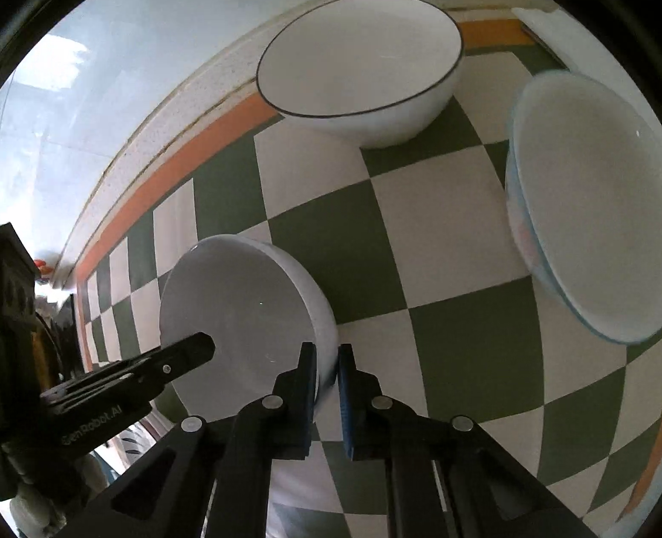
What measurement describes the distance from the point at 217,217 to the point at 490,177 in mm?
188

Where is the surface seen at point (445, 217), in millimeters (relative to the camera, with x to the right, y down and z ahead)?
(60, -28, 129)

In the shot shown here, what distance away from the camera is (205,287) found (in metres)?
0.146

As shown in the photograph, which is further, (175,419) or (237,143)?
(175,419)

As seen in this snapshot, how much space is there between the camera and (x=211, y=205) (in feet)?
0.628

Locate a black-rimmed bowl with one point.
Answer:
(360,74)

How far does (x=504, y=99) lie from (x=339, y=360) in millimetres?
179

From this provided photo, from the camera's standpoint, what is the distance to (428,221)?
13.3 cm

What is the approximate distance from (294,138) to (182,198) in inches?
4.77

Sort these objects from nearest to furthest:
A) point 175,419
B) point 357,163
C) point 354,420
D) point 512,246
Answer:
1. point 354,420
2. point 512,246
3. point 357,163
4. point 175,419

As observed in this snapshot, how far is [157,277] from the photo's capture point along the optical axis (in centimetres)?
21.9

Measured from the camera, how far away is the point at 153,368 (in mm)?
116

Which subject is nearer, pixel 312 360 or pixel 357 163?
pixel 312 360

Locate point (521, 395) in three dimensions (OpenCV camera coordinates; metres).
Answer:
(0.109, 0.070, 0.109)

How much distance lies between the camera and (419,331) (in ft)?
0.435

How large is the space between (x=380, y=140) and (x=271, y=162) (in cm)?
8.1

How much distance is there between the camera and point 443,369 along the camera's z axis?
0.417ft

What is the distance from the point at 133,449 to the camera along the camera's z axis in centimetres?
20.4
